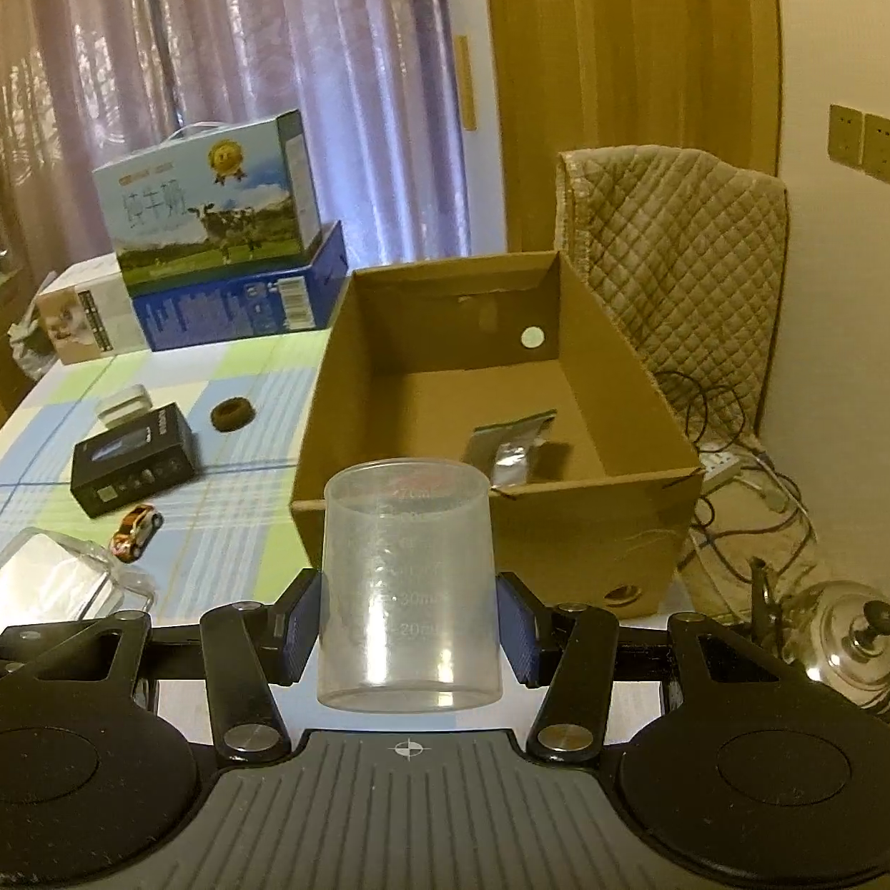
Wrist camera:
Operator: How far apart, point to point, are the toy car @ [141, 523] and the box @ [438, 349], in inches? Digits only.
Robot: 13.7
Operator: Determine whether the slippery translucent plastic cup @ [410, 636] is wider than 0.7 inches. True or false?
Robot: True.
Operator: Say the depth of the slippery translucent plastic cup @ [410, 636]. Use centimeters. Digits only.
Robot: 11.9
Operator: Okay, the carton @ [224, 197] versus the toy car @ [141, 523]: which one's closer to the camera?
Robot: toy car
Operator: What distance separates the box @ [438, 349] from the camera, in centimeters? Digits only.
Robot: 56.6
